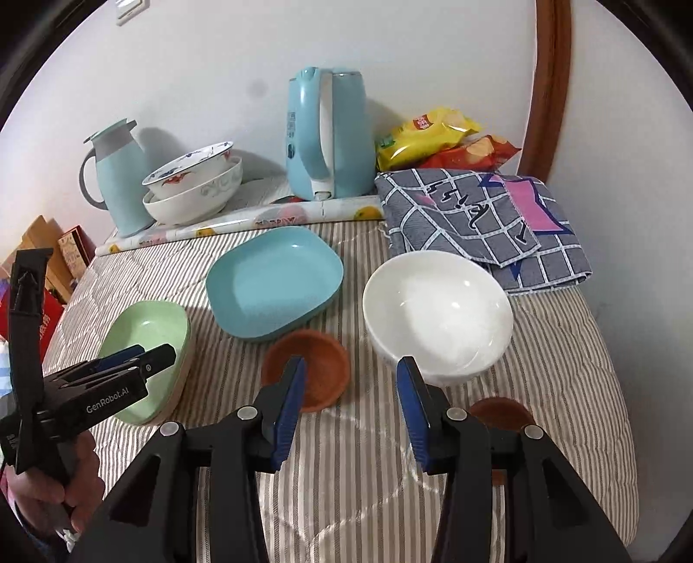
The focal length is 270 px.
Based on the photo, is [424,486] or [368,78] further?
[368,78]

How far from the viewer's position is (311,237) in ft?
1.002

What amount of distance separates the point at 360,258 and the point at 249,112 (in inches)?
14.60

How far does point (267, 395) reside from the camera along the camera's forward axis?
0.086m

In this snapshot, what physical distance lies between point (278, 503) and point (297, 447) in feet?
0.172

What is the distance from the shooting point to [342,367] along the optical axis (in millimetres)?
205

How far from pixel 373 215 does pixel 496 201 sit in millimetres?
169

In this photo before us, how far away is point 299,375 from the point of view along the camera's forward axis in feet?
0.333

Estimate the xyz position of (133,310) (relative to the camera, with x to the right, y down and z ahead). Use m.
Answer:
(-0.272, 0.018, 0.248)

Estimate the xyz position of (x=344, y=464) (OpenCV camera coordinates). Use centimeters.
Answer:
(-0.6, 13.1, 17.8)

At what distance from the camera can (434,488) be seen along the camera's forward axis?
160 mm

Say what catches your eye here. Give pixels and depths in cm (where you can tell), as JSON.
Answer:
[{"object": "striped cloth", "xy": [355, 498], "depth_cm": 15.9}, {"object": "white bowl", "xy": [438, 312], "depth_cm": 23.8}, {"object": "larger brown bowl", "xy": [310, 360]}]

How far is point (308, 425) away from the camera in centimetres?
19.9

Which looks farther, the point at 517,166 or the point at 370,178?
the point at 517,166

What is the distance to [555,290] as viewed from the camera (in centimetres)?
27.3

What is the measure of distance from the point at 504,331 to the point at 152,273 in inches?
18.05

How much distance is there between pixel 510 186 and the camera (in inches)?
11.58

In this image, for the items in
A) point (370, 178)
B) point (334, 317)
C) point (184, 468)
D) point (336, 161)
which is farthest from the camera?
point (370, 178)
